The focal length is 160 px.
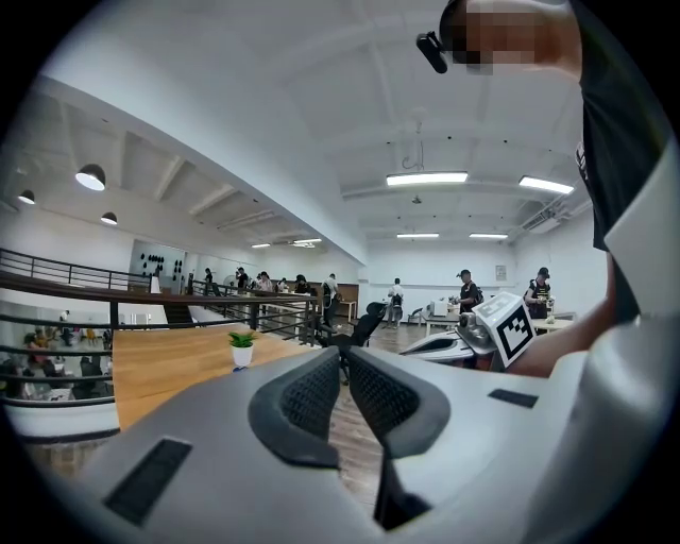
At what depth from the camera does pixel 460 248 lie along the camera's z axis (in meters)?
4.84

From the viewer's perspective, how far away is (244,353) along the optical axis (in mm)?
622

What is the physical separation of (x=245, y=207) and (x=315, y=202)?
334.5cm

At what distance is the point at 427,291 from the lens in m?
5.11

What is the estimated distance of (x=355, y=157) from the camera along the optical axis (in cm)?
268.0

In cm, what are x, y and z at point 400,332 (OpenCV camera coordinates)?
(172.3, 184.3, 438.0)

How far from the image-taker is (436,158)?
238.9 centimetres

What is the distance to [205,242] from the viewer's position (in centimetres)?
526.3

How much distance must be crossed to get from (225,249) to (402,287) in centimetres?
709.3

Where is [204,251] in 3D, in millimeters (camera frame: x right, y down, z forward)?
(-5491, -738, 5245)

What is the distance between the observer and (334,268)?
6052 mm

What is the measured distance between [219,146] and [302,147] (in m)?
1.48

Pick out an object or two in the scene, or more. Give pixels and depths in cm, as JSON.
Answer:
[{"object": "plant", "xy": [242, 349], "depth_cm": 61.5}]

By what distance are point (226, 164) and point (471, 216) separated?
5671 mm

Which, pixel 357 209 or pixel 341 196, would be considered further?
pixel 357 209

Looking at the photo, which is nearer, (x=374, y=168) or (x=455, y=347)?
(x=455, y=347)

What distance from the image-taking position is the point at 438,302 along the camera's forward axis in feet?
8.81

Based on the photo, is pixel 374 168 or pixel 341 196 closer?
pixel 374 168
